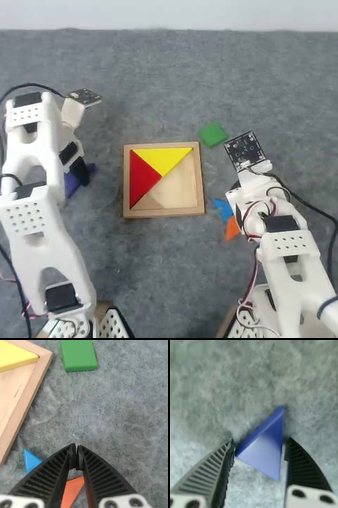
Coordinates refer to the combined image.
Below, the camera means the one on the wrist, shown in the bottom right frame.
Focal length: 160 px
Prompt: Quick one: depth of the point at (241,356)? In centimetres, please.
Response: The depth is 10.6 cm.

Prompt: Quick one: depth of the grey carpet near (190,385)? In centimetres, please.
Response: The depth is 11.1 cm.

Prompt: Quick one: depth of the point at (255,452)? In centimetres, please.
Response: The depth is 12.7 cm.

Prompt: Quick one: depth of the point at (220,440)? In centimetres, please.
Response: The depth is 13.7 cm.

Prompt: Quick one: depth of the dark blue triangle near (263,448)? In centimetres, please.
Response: The depth is 12.6 cm.

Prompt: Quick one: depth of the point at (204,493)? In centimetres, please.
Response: The depth is 7.7 cm.

